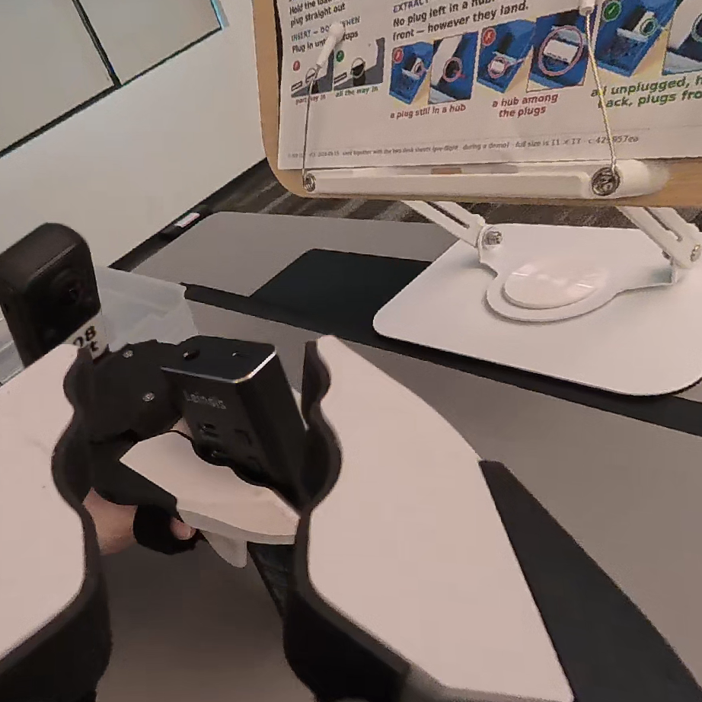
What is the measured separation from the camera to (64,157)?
2.732m

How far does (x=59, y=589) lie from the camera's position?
2.57 inches

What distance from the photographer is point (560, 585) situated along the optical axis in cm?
8.0

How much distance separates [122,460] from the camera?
25.3cm

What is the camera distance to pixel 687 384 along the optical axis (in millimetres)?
385

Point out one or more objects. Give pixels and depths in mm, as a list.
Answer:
- hub [224, 397]: 218 mm

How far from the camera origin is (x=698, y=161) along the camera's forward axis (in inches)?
11.69

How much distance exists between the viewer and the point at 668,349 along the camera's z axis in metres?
0.413

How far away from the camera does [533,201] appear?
1.126ft
